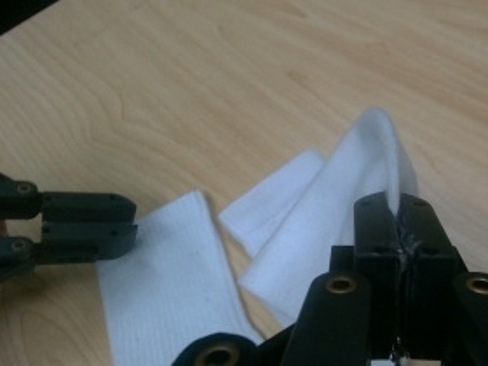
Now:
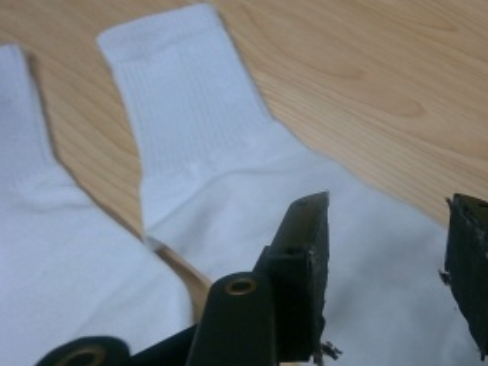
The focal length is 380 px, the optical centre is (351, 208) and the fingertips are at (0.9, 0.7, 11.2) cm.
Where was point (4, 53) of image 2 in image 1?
[190, 201]
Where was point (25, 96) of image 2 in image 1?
[210, 248]
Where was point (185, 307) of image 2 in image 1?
out of view
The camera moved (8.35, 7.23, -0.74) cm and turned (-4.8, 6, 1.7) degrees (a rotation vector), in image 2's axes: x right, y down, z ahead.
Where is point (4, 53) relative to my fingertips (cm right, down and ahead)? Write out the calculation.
In image 1: (190, 201)
Lens distortion: small
Without the rotation = (190, 201) rotated by (4.8, -6, -1.7) degrees = (139, 173)
Shift in x = 139 - 4 = 135 px
Pixels from centre = 139 - 351 = -212 px
Depth = (focal length * move right - pixels from centre * move ahead) / shift = (380 * 8.35 - (-212) * (-0.74)) / 135 = (3173 - 156.88) / 135 = 3016.12 / 135 = 22.3 cm
Right of the camera ≈ -20.5 cm
Down from the camera ≈ -9.2 cm
Offset = (right, down, depth) - fingertips = (-20.5, -9.2, 22.3) - (0.9, 0.7, 11.2) = (-21.4, -9.9, 11.1) cm
Is that point where the fingertips would close? no
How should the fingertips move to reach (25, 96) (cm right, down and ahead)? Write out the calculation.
In image 1: (210, 248)
Lens distortion: small
Without the rotation = (210, 248) rotated by (4.8, -6, -1.7) degrees = (165, 222)
Shift in x = 165 - 25 = 140 px
Pixels from centre = 165 - 351 = -186 px
Depth = (focal length * move right - pixels from centre * move ahead) / shift = (380 * 8.35 - (-186) * (-0.74)) / 140 = (3173 - 137.64) / 140 = 3035.36 / 140 = 21.7 cm
Right of the camera ≈ -18.8 cm
Down from the camera ≈ -6.4 cm
Offset = (right, down, depth) - fingertips = (-18.8, -6.4, 21.7) - (0.9, 0.7, 11.2) = (-19.7, -7.1, 10.5) cm
Is that point where the fingertips would close? no
